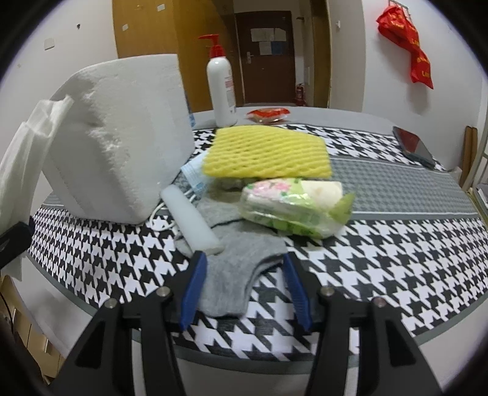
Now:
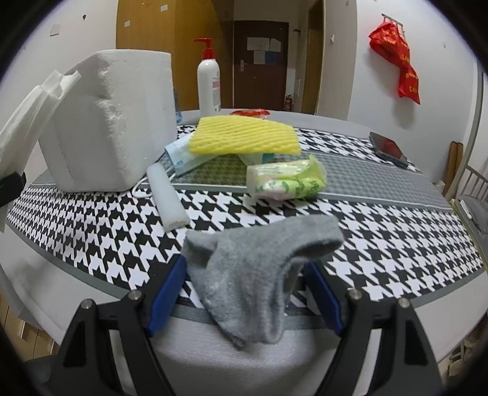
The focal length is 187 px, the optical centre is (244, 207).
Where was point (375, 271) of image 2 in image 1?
[410, 301]
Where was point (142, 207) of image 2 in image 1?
[164, 241]
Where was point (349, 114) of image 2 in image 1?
[364, 104]
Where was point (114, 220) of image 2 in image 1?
[136, 257]
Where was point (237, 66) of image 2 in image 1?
[244, 58]
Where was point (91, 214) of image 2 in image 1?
[109, 247]
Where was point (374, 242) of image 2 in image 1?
[410, 267]
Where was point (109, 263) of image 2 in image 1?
hidden
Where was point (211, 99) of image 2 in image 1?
[225, 100]
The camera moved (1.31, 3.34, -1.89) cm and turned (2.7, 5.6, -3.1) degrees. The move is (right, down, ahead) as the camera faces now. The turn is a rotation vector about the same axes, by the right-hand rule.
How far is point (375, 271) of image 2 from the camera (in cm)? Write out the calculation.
Match in image 1: (410, 301)
Lens distortion: too large to triangulate
Estimated depth ≈ 11.3 cm
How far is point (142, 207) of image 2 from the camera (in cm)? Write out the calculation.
Match in image 1: (164, 241)
Lens distortion: too large to triangulate
Estimated depth ≈ 16.7 cm
